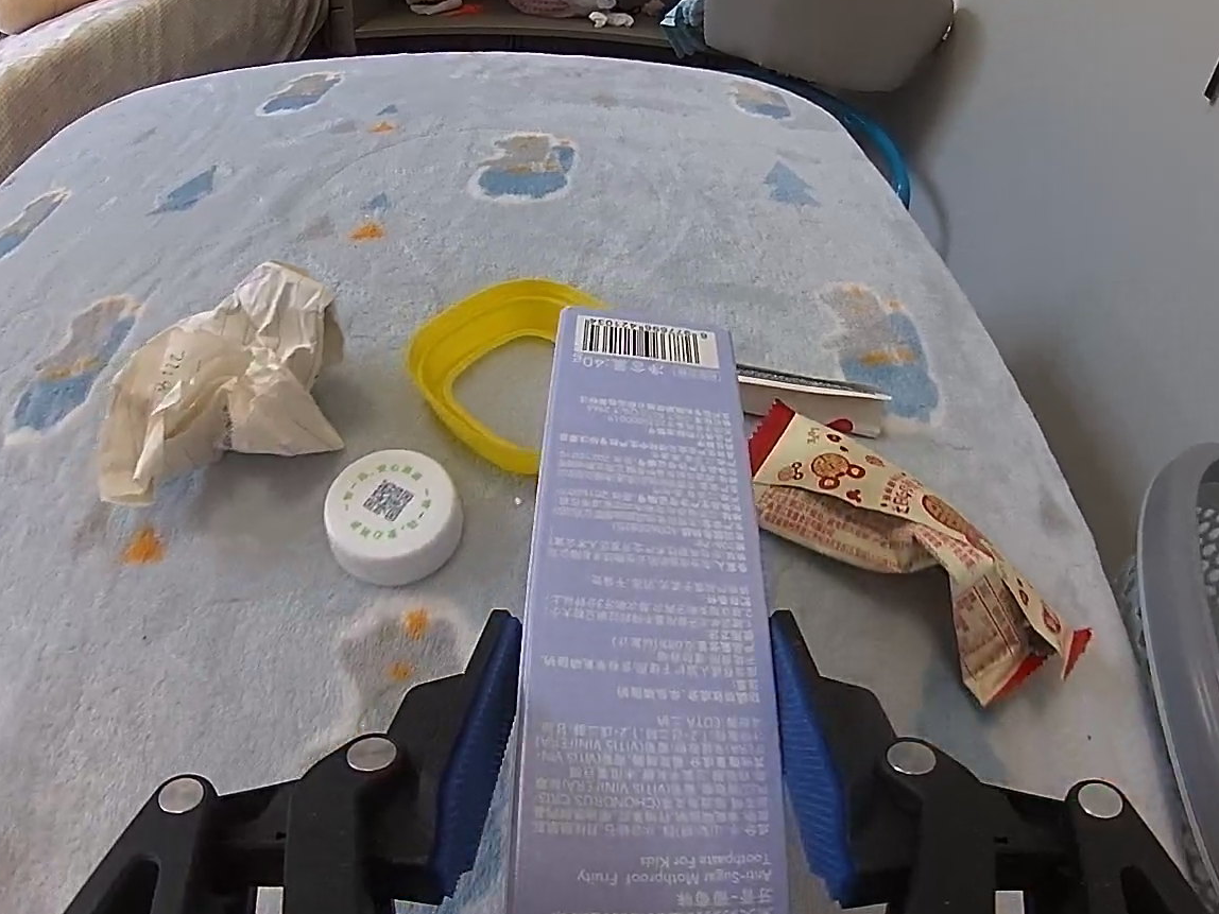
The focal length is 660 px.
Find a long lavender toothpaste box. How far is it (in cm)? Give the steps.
Position in the image: (647, 607)
Endpoints: (520, 660), (771, 660)
Apparent span = 771 - 520 = 251 px
Real span: about 4.1 cm
Depth = focal length * real span / apparent span = 660 * 4.1 / 251 = 10.8 cm
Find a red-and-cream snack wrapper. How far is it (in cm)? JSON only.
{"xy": [912, 544], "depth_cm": 16.8}
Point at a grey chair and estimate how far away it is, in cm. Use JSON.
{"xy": [827, 2], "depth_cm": 65.3}
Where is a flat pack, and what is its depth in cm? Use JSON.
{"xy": [817, 395], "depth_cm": 21.9}
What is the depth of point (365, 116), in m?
0.345
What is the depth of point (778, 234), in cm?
30.3
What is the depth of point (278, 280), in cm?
16.9
